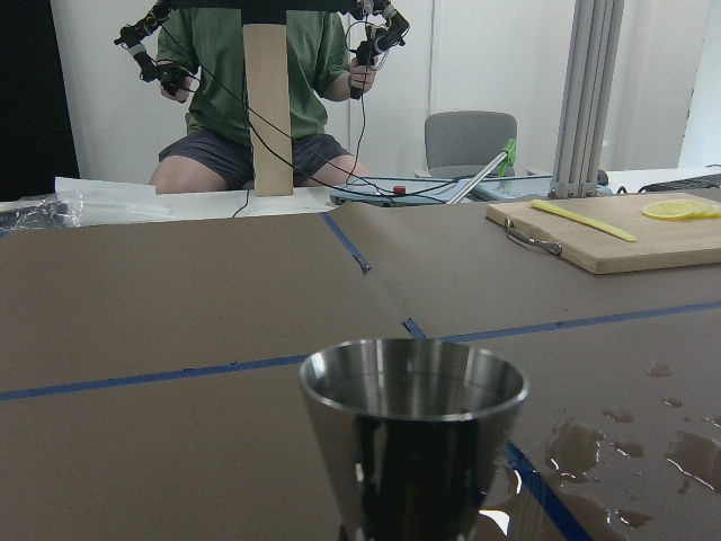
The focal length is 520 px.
**distance camera the jigger at pixel <412, 428>**
5.9 in

**i need the depth for the point at <255, 45>**
47.1 in

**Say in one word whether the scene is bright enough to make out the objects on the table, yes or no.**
Yes

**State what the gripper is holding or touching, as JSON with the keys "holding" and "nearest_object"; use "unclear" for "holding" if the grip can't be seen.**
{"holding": "unclear", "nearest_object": "shiny metal cup"}

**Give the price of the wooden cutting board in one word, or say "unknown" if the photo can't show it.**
Unknown

